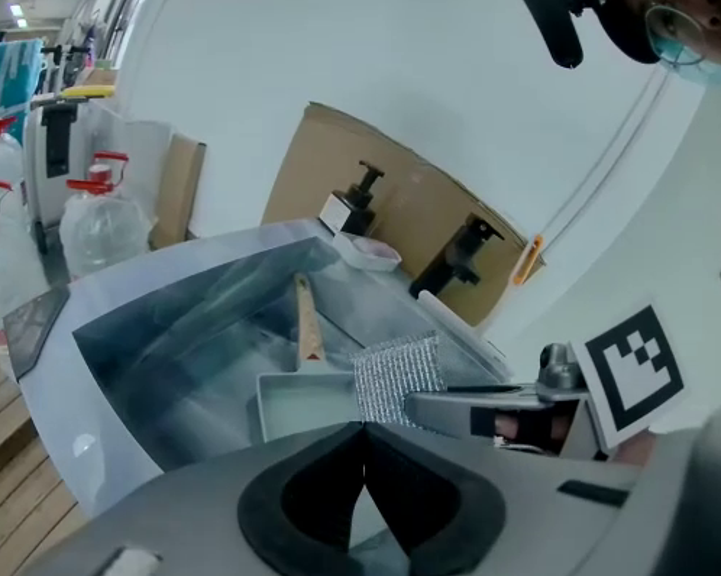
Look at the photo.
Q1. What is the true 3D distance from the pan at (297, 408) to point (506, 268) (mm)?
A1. 447 mm

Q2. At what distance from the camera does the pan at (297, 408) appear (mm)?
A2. 248 mm

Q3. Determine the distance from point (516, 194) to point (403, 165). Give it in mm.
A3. 229 mm

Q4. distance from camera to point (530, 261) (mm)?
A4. 353 mm

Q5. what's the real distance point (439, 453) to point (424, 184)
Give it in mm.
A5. 447 mm

